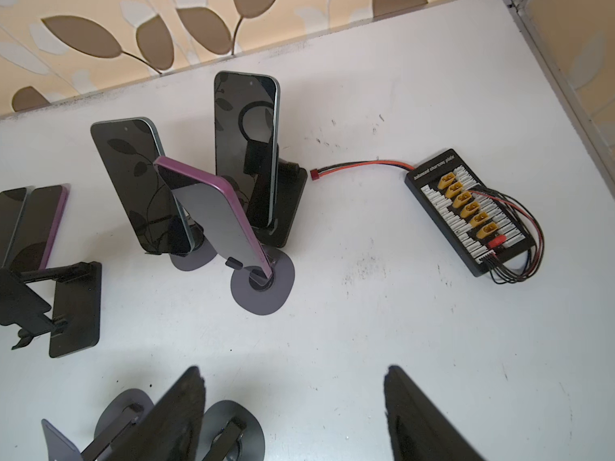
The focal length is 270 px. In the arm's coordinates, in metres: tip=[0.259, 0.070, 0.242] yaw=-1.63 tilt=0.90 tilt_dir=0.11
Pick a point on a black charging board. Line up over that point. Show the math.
Black charging board: pixel (471, 209)
Going straight down, the gripper lands at: (334, 366)
Offset right in the image ~ 0.168 m
Offset up in the image ~ 0.156 m
Image right, in the arm's axes = (cos(yaw), sin(yaw)) = (cos(-1.63), sin(-1.63)) = (-0.059, -0.998)
Image up, in the arm's axes = (-sin(yaw), cos(yaw)) = (0.998, -0.059)
Move = offset right * image right + offset up * image up = 0.168 * (-0.059, -0.998) + 0.156 * (0.998, -0.059) = (0.146, -0.177) m
Target = tip + move = (0.259, 0.070) + (0.146, -0.177) = (0.405, -0.107) m
Length of the move = sqrt(0.146**2 + (-0.177)**2) = 0.229 m
Lined up before moving (within 0.02 m)? 0.229 >= 0.02, so no
